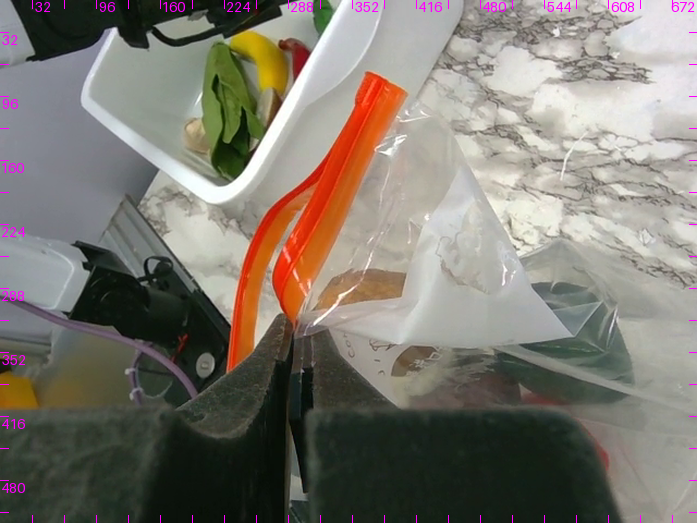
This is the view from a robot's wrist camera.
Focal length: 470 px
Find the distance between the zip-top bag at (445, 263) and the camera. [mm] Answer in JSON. {"value_mm": 138}
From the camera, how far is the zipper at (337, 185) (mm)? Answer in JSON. {"value_mm": 128}
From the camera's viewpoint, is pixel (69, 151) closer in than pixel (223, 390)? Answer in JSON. {"value": false}
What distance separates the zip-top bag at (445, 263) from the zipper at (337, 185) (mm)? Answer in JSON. {"value_mm": 39}
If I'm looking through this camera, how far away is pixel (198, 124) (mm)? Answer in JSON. {"value_mm": 604}
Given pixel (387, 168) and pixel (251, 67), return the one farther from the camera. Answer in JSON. {"value": "pixel (251, 67)"}
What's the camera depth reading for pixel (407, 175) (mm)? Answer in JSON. {"value_mm": 139}
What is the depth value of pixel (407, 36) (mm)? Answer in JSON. {"value_mm": 392}
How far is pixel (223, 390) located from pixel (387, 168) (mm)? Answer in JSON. {"value_mm": 80}
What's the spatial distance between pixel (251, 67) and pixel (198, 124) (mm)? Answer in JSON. {"value_mm": 109}
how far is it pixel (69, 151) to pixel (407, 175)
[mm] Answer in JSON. {"value_mm": 692}
